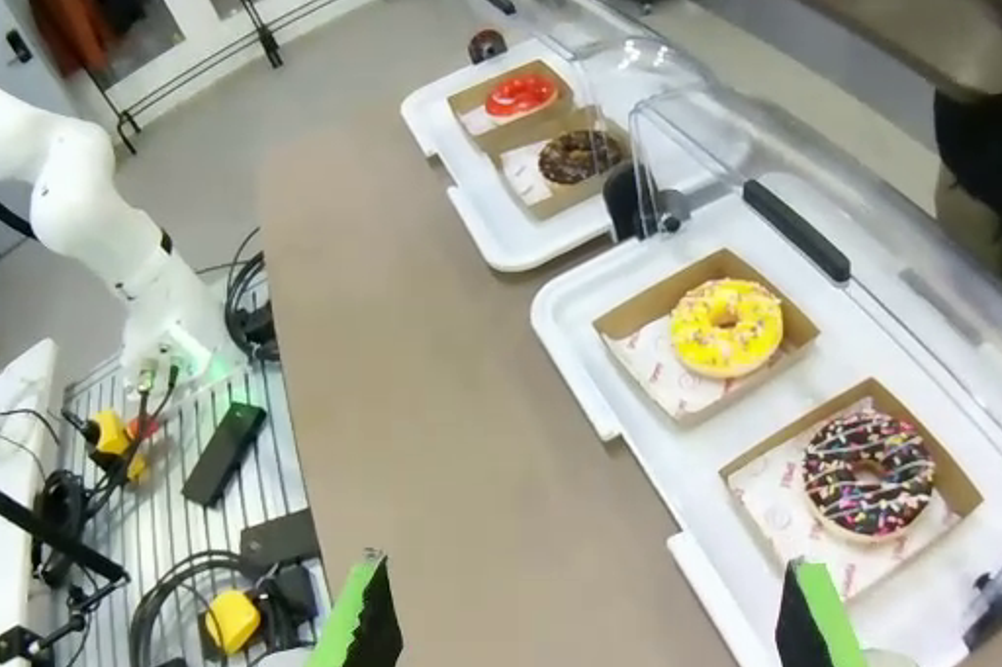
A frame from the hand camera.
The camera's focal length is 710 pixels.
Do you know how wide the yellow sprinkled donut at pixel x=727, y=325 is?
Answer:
I'd put it at 89 mm.
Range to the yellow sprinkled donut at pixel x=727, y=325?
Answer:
Estimated at 579 mm.
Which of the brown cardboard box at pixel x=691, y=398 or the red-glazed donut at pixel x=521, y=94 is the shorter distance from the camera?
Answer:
It looks like the brown cardboard box is nearer.
